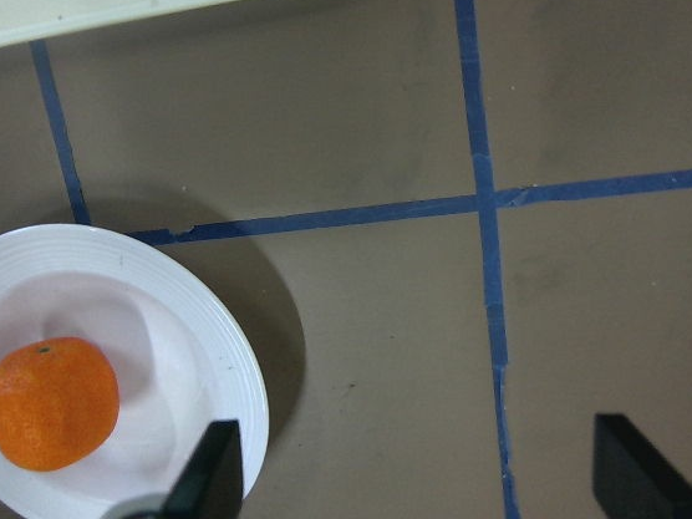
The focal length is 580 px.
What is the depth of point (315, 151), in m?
0.328
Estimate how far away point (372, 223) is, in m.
0.335
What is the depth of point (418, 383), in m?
0.358
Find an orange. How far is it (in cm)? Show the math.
Location: (51, 393)
Endpoints: (32, 343), (72, 461)
Apparent size = sqrt((72 - 32)**2 + (461 - 343)**2) = 125 px
Physical size ~ 7.3 cm
Distance from the camera = focal length * physical size / apparent size = 580 * 7.3 / 125 = 33.9 cm
